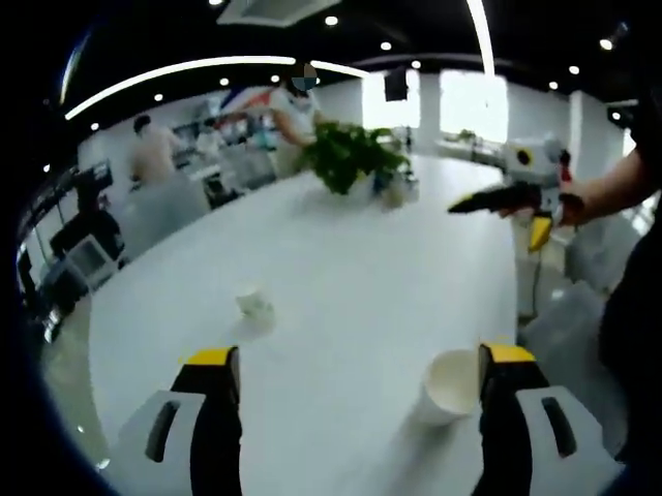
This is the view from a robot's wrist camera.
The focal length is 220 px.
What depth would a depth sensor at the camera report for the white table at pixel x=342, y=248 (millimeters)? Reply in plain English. From where the picture was taken, the white table at pixel x=342, y=248 is about 556 millimetres away.
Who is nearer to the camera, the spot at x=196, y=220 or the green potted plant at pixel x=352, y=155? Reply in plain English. For the spot at x=196, y=220 versus the green potted plant at pixel x=352, y=155, closer to the camera is the green potted plant at pixel x=352, y=155.
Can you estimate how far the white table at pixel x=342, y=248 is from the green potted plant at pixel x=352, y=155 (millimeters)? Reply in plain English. The distance from the green potted plant at pixel x=352, y=155 to the white table at pixel x=342, y=248 is 309 millimetres.
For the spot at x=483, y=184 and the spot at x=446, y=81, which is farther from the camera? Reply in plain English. Of the spot at x=483, y=184 and the spot at x=446, y=81, the one sitting further away is the spot at x=446, y=81.
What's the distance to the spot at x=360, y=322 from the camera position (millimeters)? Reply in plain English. As far as I can tell, the spot at x=360, y=322 is 361 millimetres from the camera.
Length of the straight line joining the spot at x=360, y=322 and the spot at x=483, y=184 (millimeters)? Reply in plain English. The spot at x=360, y=322 and the spot at x=483, y=184 are 1104 millimetres apart.
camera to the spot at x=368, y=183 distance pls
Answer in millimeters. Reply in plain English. From the viewpoint of this photo, the spot at x=368, y=183 is 750 millimetres away.
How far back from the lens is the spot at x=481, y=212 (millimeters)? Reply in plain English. The distance between the lens and the spot at x=481, y=212 is 715 millimetres.
